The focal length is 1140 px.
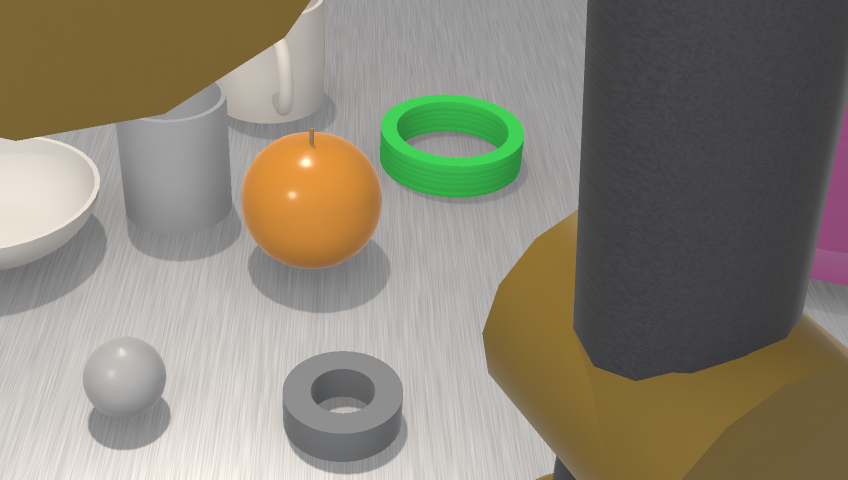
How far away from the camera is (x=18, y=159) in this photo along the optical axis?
71.6 centimetres

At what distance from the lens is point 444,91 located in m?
0.868

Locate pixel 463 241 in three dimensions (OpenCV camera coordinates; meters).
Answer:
(0.024, 0.001, 0.707)

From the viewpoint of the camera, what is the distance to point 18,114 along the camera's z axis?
0.523 feet

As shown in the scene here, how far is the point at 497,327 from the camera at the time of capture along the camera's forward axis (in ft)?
1.348

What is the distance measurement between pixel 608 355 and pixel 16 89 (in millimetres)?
241

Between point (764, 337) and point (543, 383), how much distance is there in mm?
79

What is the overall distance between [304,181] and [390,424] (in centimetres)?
15.1

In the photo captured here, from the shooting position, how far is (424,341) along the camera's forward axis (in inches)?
24.70

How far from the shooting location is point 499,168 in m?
0.747

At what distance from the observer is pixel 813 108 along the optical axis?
0.973ft

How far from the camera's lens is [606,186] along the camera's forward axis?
0.325m

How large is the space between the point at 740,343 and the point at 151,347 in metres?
0.318

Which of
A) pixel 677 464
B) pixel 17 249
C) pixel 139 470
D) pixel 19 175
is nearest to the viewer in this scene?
pixel 677 464

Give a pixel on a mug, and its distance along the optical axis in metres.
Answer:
(178, 165), 0.670 metres

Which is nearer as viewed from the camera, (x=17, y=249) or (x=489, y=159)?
(x=17, y=249)

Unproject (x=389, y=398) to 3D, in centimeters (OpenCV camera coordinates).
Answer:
(-1.7, 7.8, 56.1)

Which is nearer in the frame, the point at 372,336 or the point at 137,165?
the point at 372,336
